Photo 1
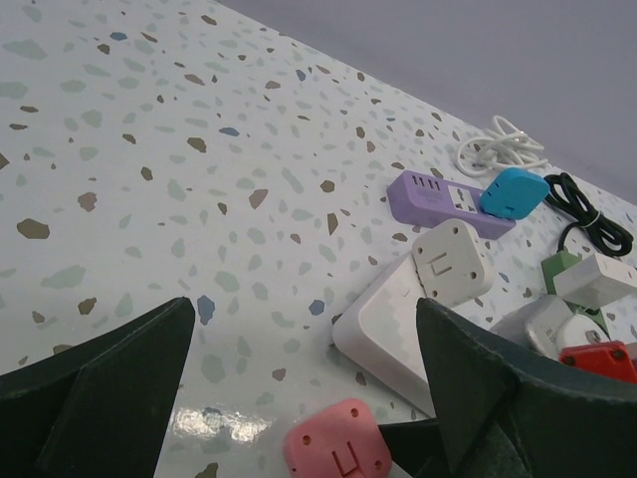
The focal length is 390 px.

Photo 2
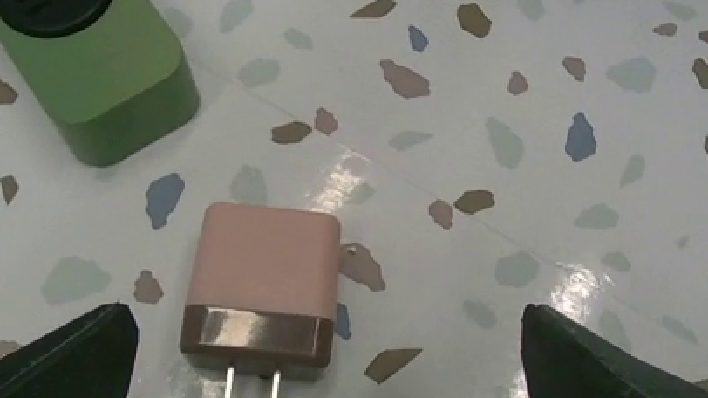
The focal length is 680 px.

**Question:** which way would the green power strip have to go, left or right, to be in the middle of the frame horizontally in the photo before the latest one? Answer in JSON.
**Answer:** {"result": "left"}

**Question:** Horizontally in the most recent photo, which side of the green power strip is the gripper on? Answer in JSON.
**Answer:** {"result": "right"}

